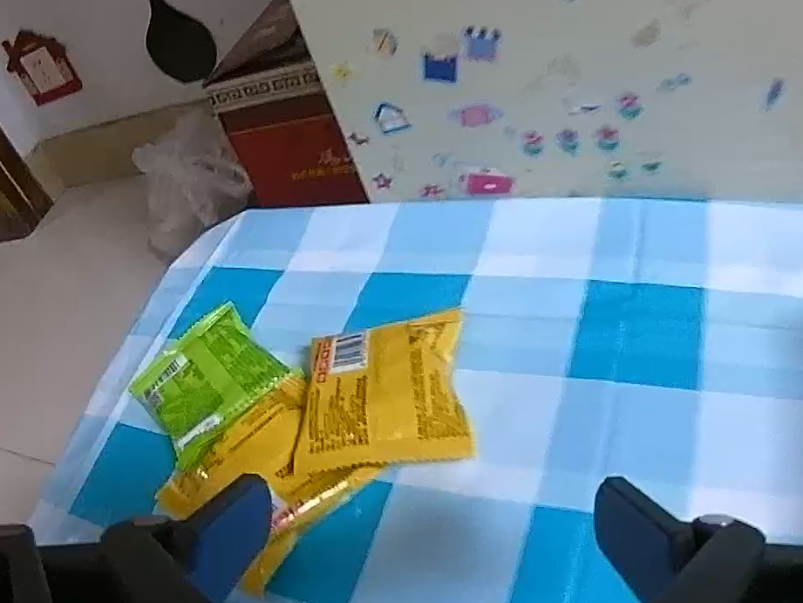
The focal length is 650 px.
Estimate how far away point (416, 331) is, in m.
0.267
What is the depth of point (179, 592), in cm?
7.1
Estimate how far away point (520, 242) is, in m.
0.314
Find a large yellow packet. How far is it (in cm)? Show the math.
Location: (380, 398)
Edge pixels: (306, 398), (452, 384)
Size in pixels = sqrt((452 - 306)^2 + (398 - 384)^2) = 147 px
Real size: about 5.8 cm
Depth = focal length * real size / size in pixels = 650 * 5.8 / 147 = 25.6 cm
